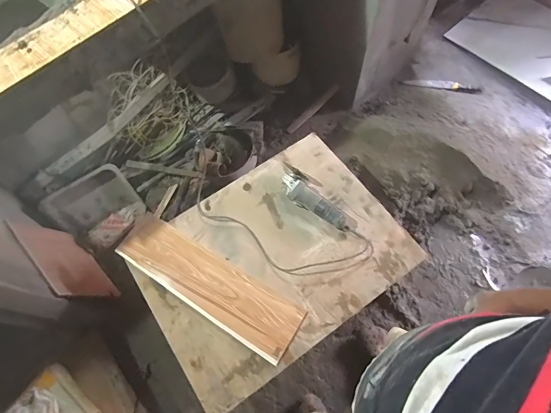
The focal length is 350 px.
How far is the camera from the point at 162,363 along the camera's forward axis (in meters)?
1.352

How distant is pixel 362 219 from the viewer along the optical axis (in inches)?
45.54

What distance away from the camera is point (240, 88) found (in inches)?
68.49

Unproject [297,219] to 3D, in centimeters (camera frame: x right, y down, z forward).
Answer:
(7.5, 4.3, 117.2)

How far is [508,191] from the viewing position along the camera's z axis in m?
1.575

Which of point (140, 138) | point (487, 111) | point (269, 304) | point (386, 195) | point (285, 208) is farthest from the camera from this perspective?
point (487, 111)

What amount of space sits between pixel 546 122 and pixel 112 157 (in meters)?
2.273

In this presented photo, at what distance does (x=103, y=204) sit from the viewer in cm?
162.2

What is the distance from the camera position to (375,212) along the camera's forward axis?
116.9 centimetres

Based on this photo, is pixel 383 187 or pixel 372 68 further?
pixel 372 68

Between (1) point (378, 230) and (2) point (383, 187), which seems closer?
(1) point (378, 230)

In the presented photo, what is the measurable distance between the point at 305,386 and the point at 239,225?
691 millimetres

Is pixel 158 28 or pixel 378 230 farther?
pixel 378 230

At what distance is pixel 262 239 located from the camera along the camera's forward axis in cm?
114.5

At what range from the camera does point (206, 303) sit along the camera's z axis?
1.056 m

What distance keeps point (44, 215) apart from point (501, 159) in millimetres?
2155

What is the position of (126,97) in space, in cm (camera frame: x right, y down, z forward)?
(-67.4, -49.0, 155.5)

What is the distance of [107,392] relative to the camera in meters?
1.310

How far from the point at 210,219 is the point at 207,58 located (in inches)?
33.41

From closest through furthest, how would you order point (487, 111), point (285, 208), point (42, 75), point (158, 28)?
point (42, 75) < point (158, 28) < point (285, 208) < point (487, 111)

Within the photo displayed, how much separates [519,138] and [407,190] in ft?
2.648

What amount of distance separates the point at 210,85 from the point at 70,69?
1000mm

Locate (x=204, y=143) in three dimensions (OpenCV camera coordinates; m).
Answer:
(-0.350, -0.309, 1.697)
